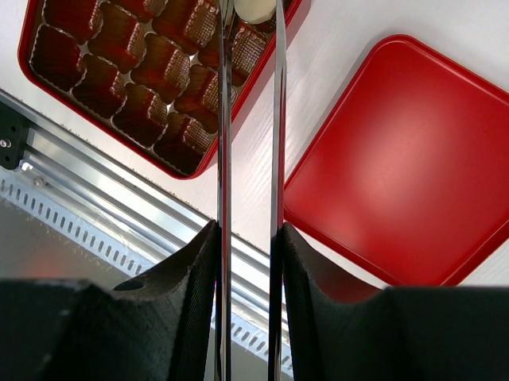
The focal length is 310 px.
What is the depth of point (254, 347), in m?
0.378
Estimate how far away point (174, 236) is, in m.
0.352
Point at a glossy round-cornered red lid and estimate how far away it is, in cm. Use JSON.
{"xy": [398, 184], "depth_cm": 27.5}
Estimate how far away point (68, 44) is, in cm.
27.1
